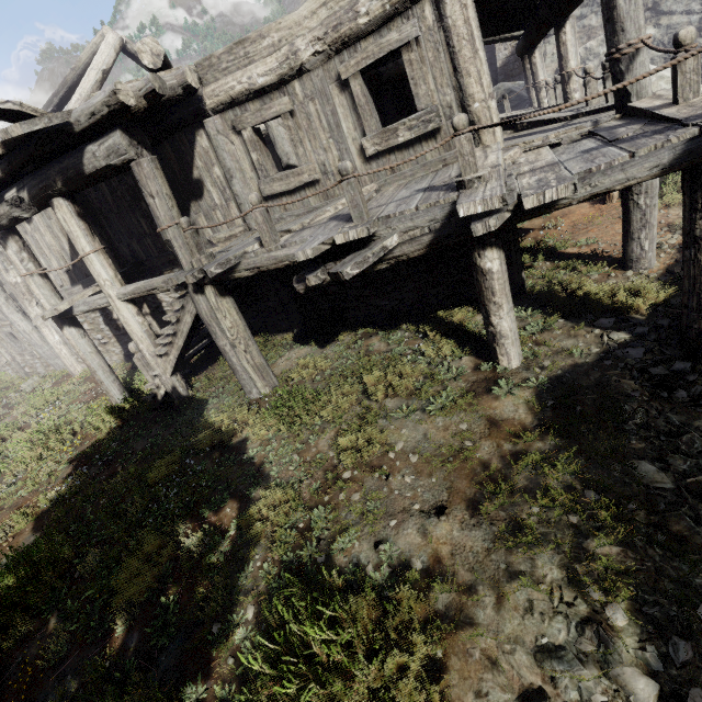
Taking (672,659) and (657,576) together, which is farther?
(657,576)

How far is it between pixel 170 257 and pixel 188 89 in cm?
393

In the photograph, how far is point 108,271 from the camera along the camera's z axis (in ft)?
23.1

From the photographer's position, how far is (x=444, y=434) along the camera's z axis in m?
4.71

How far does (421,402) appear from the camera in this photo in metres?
5.40

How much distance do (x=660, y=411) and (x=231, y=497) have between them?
558 cm

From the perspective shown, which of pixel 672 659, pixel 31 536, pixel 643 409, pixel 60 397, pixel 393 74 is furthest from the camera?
pixel 60 397

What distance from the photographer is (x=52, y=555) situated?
5.41 m

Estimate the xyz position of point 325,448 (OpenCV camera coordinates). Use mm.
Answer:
(-395, 1487, 5375)

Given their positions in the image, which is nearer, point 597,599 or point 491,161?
point 597,599

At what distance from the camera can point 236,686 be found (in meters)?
3.24

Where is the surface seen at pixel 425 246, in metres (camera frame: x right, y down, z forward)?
(0.97, -1.37, 4.60)

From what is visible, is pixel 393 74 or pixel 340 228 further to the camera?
pixel 393 74

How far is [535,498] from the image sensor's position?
3596mm

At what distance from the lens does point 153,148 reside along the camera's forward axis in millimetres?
7676

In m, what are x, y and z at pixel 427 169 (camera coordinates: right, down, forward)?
(1.35, -3.21, 6.20)

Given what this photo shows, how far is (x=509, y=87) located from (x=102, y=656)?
26534 millimetres

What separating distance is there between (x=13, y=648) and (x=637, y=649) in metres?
6.89

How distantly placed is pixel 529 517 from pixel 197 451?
5.49m

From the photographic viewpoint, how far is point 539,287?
260 inches

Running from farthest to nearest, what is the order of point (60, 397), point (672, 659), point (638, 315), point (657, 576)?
point (60, 397) → point (638, 315) → point (657, 576) → point (672, 659)

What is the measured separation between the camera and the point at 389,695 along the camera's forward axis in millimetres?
2580

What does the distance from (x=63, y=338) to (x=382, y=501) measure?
1377 cm
